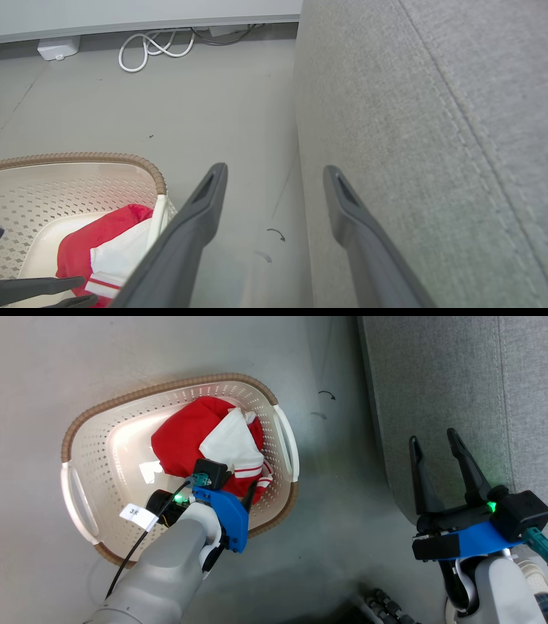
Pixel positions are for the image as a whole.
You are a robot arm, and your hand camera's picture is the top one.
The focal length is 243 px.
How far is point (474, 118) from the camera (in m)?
0.097
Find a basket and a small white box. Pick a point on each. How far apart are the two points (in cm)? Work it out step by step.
Basket: pixel (60, 157), depth ≈ 28.5 cm
Small white box: pixel (58, 47), depth ≈ 62.4 cm
Difference in the image plane ≈ 43.7 cm
Depth difference = 62.4 - 28.5 = 33.9 cm
Straight-line distance = sqrt(difference in the image plane^2 + depth difference^2) = sqrt(43.7^2 + 33.9^2) = 55.3 cm
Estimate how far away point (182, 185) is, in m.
0.445
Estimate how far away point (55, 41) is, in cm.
62.1
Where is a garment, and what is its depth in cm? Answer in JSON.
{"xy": [90, 246], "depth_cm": 33.0}
